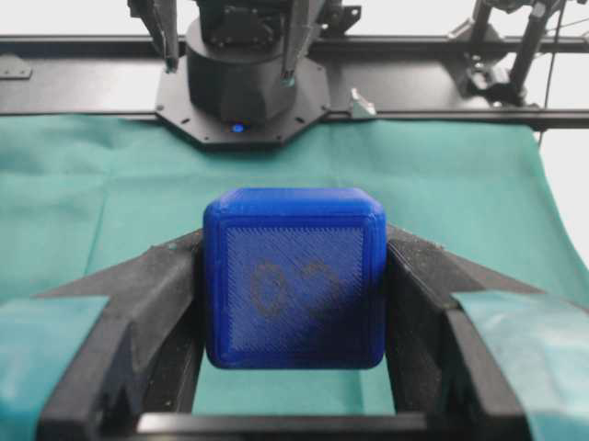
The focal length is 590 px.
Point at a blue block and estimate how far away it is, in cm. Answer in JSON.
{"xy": [295, 256], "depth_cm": 13.8}
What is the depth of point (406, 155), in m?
0.643
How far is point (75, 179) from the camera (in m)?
0.606
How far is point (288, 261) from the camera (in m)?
0.138
